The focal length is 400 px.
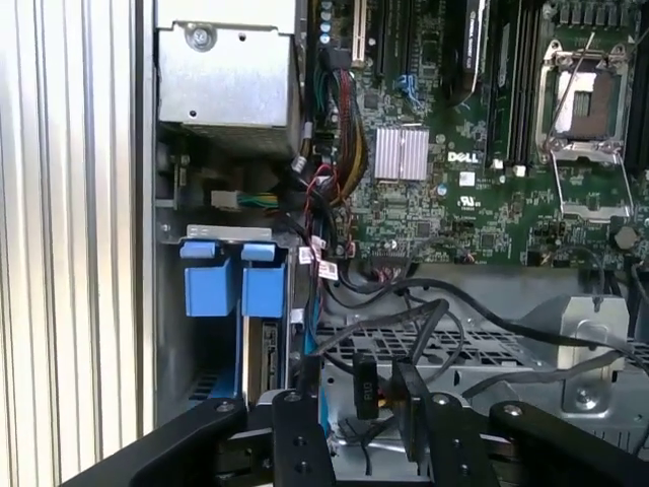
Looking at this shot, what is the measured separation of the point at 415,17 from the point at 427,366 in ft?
0.908

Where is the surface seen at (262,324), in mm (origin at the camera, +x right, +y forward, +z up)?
(-34, 219, -41)

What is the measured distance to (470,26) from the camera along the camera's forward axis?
264 mm

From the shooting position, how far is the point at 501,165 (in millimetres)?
325

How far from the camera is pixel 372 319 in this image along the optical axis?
0.360 meters

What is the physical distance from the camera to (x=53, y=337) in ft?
1.200

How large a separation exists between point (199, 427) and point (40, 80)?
0.378m

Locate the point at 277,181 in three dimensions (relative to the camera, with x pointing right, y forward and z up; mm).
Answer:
(-39, 336, 57)

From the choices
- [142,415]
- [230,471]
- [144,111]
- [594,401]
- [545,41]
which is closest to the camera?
[230,471]

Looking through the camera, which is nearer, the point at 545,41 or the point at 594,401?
the point at 594,401

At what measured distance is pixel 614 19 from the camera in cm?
33.3

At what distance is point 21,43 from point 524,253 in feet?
1.552

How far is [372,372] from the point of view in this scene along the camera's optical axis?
0.518ft

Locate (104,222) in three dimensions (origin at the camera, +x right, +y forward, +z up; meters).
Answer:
(-0.196, 0.358, 0.024)

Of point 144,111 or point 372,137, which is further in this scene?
point 372,137

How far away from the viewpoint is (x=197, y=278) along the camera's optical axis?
210 mm

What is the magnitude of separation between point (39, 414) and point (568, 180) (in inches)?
20.68

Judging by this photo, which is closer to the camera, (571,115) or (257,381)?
(257,381)

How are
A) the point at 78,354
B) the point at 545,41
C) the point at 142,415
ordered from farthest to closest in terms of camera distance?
the point at 78,354
the point at 545,41
the point at 142,415

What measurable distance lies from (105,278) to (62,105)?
0.156 m

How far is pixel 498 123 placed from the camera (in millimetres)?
325

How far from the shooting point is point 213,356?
32.8 cm

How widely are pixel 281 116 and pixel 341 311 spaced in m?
0.211
